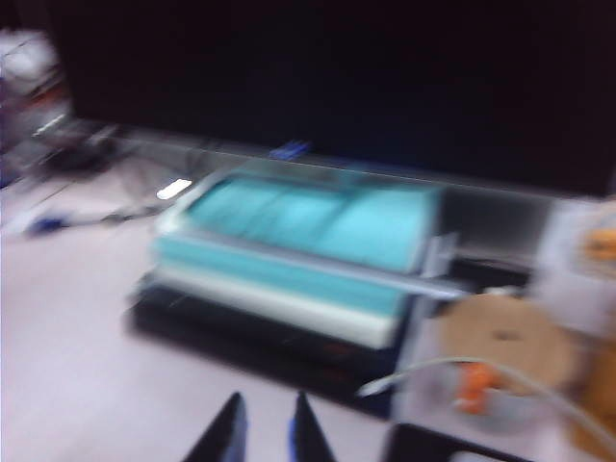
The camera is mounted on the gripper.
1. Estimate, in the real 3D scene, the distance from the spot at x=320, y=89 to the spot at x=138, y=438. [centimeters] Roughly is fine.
Estimated: 33cm.
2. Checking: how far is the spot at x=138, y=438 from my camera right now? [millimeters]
376mm, roughly.
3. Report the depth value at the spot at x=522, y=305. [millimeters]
Maybe 381mm.
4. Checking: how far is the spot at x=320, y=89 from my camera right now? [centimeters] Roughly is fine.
It's about 36cm away.
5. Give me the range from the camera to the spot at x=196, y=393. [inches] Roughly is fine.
The camera is 16in from the spot at x=196, y=393.
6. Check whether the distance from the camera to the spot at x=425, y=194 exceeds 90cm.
No
